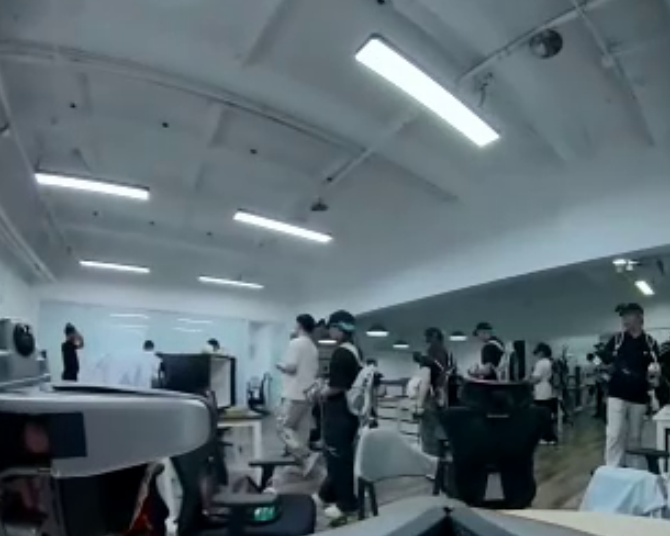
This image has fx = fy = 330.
How much more depth does the spot at pixel (255, 146) have than the spot at pixel (668, 504)?
11.1 feet
Work out which of the spot at pixel (335, 198) and the spot at pixel (216, 330) is closer to the camera.
the spot at pixel (335, 198)
Is the spot at pixel (490, 392) at a shallower depth than the spot at pixel (633, 110)? (Y/N)
Y
What's the z-distance of the spot at pixel (236, 490) from the camera?
4.4 feet
